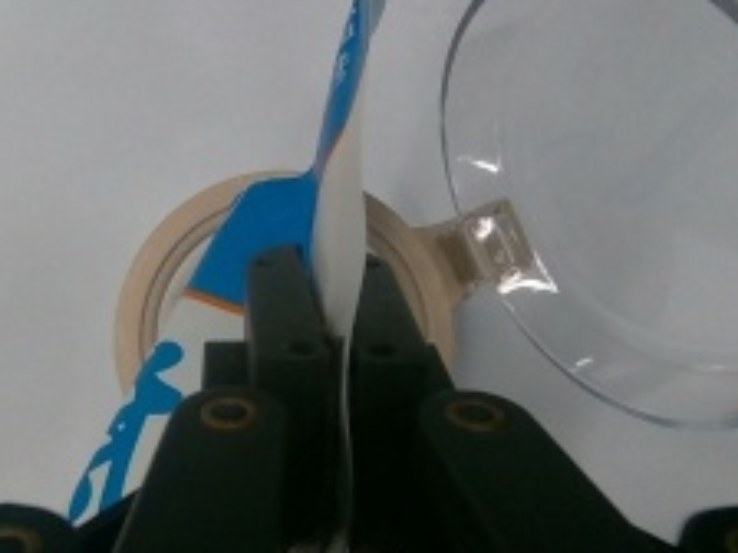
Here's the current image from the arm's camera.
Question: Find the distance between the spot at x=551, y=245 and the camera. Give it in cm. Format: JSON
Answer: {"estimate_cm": 15.8}

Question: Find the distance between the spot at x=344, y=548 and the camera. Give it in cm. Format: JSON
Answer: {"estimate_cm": 8.9}

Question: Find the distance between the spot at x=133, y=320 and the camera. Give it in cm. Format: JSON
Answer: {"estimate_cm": 16.0}

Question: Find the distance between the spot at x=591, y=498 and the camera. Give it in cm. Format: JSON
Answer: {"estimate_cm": 6.7}

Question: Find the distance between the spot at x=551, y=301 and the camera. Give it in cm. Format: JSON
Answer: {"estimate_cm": 15.3}

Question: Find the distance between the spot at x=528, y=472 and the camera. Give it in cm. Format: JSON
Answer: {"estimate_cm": 7.0}

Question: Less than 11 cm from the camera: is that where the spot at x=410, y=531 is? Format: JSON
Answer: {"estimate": true}

